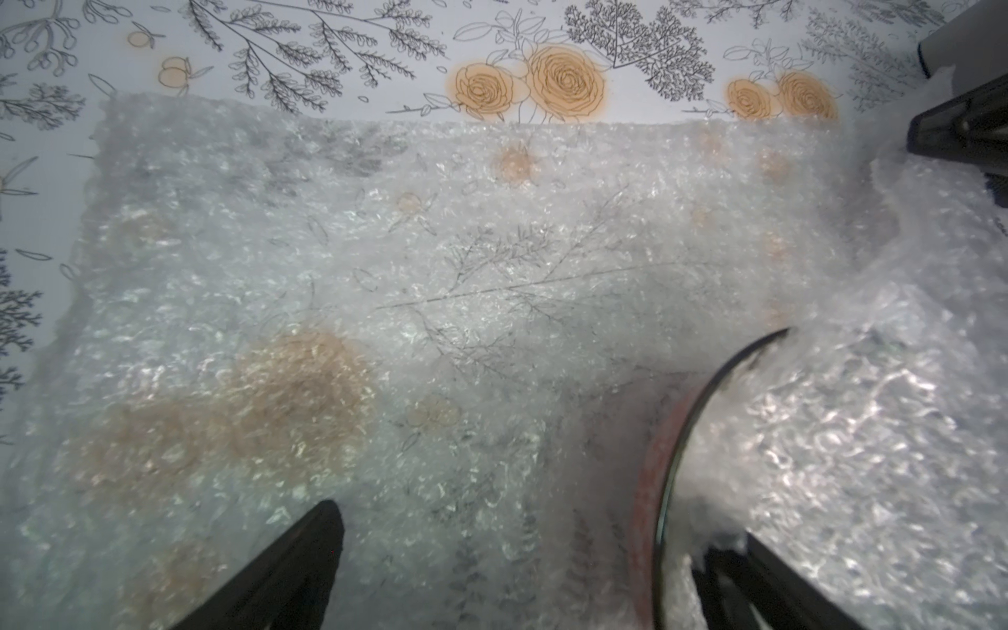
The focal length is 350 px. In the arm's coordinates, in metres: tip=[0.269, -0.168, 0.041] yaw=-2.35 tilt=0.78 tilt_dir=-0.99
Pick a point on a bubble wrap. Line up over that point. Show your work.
Bubble wrap: pixel (404, 320)
Spot straight below the gripper: (493, 495)
Error right in the image ≈ -0.033 m
Error up in the image ≈ 0.056 m
Image right, in the arm's axes = (cos(yaw), sin(yaw)) = (cos(-2.35), sin(-2.35)) = (-0.703, -0.711)
Image up, in the arm's axes = (-sin(yaw), cos(yaw)) = (0.711, -0.703)
Move = error right × image right + error up × image up = -0.033 × (-0.703, -0.711) + 0.056 × (0.711, -0.703) = (0.063, -0.016) m
New position = tip + move = (0.269, -0.168) + (0.063, -0.016) = (0.332, -0.184) m
Length of the move = √(0.063² + (-0.016)²) = 0.065 m
Lined up to begin with (within 0.02 m)? 0.065 ≥ 0.02, so no
